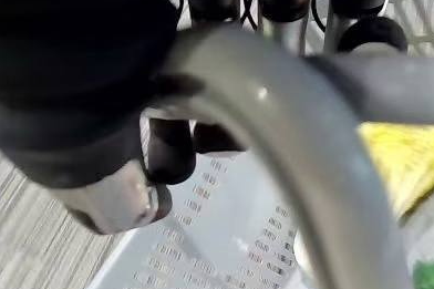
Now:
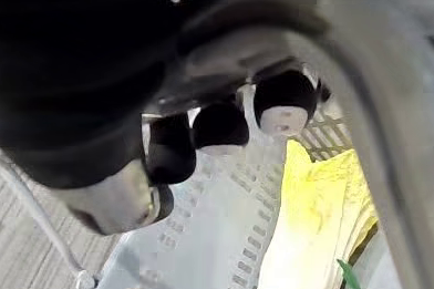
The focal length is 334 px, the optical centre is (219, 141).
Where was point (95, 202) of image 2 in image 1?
on the gripper
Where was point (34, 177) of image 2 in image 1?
on the gripper
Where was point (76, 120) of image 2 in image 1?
on the gripper
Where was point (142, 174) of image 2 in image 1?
on the gripper
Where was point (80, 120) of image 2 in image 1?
on the gripper
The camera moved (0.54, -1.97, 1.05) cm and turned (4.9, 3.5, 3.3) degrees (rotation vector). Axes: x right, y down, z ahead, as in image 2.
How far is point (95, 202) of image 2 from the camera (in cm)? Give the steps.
Match in image 1: it moves with the camera, so can't triangulate
Depth ~ 8.9 cm
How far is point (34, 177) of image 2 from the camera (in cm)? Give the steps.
Match in image 1: it moves with the camera, so can't triangulate
Depth ~ 8.1 cm
